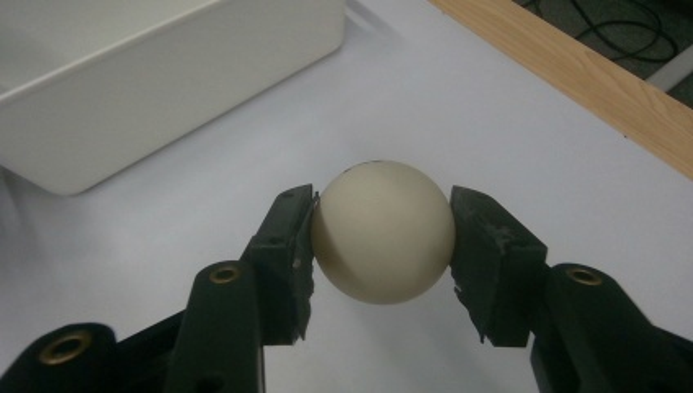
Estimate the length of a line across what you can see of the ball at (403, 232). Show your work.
Real size ≈ 3.6 cm
Edges: (312, 232), (453, 232)
Size in the image = 453 - 312 = 141 px
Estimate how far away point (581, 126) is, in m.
0.290
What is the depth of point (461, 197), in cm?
9.3
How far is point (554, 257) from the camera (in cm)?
23.8
